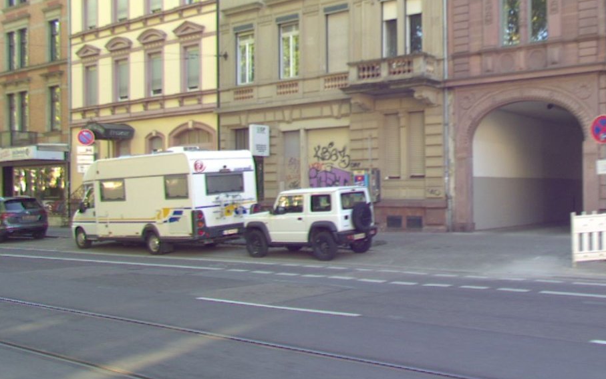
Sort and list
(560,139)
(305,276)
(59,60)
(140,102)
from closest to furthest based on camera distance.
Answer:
1. (305,276)
2. (560,139)
3. (140,102)
4. (59,60)

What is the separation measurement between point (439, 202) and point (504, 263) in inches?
244

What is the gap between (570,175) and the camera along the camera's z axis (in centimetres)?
2657

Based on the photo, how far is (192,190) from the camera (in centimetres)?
1825

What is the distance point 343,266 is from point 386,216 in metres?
6.45

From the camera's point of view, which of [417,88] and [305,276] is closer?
[305,276]

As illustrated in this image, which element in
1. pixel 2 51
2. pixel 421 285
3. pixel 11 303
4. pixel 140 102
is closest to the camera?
pixel 11 303

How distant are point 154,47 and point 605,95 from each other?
1992cm

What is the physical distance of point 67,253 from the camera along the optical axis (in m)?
22.5

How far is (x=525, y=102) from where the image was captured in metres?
18.4

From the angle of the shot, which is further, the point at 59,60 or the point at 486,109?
the point at 59,60

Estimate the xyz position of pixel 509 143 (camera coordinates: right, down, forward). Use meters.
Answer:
(7.08, -1.54, 22.15)

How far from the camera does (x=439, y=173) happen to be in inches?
794

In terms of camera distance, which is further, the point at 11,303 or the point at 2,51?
the point at 2,51

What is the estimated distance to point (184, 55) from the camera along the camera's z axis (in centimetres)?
2905

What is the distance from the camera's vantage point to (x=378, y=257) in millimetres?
16519

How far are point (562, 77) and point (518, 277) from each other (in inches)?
290

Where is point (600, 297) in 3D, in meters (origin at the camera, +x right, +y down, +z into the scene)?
(4.41, 1.57, 9.40)

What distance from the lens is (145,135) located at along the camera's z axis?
30.7m

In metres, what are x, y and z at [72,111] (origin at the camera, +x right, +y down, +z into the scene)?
(-11.07, -3.74, 34.77)

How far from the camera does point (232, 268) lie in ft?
52.2

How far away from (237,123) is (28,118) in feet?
52.8

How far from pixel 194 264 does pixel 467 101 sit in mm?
9062
